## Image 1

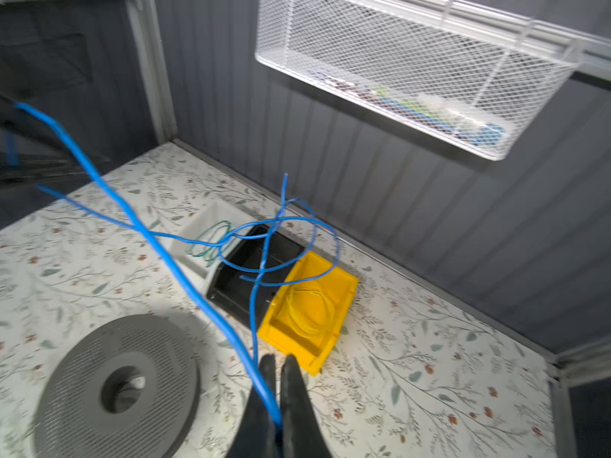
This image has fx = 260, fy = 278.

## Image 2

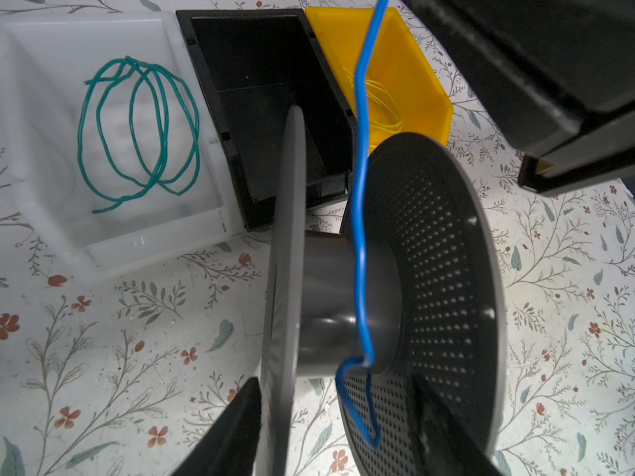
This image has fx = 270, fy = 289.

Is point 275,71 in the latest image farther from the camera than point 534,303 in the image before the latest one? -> nope
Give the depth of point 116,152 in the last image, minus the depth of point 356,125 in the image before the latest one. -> -27.3 centimetres
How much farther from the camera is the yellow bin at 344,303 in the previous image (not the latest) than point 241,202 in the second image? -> 25.6 centimetres
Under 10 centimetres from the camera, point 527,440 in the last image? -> nope
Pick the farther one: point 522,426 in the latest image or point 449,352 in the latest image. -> point 522,426 in the latest image
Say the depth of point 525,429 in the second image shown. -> 27.2 centimetres
